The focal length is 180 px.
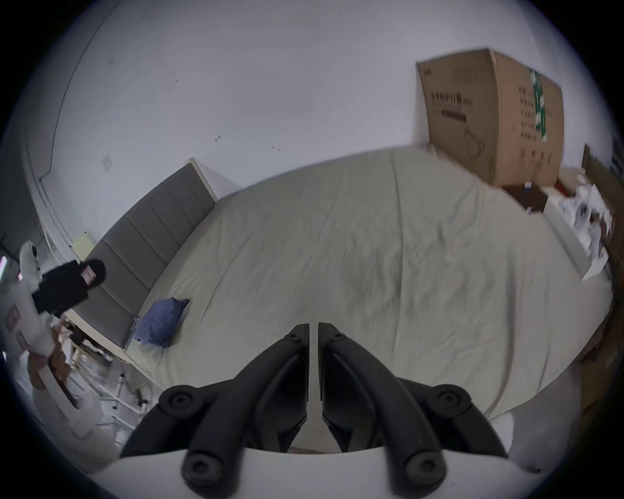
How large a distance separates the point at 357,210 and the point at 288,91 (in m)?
0.798

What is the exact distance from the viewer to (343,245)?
463 mm

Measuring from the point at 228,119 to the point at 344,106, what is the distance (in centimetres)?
67.7

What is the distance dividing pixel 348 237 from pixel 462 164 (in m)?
0.674

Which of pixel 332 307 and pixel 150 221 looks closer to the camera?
pixel 332 307

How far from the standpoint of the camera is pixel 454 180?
512mm

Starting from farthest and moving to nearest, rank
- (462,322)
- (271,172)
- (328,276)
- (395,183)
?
(271,172), (395,183), (328,276), (462,322)

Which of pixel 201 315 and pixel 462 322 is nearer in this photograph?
pixel 462 322

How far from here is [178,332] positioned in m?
0.413

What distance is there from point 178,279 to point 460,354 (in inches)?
35.02

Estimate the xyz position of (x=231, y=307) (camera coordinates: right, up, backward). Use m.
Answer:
(-0.206, -0.146, -0.429)

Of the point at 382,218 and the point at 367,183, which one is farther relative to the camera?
the point at 367,183

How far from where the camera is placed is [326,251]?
46.8 centimetres

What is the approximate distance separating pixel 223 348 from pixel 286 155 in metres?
1.044

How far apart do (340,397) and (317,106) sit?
1116 millimetres

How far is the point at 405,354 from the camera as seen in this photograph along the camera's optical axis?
0.795ft

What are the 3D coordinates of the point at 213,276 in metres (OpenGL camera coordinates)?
(-0.323, -0.087, -0.549)

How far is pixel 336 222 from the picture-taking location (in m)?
0.541

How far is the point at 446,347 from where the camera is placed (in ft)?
0.727

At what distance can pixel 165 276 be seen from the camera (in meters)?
0.682

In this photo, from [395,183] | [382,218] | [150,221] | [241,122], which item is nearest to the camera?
[382,218]

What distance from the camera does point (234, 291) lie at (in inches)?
18.37

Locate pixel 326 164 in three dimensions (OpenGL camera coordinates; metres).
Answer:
(0.080, 0.482, -0.967)
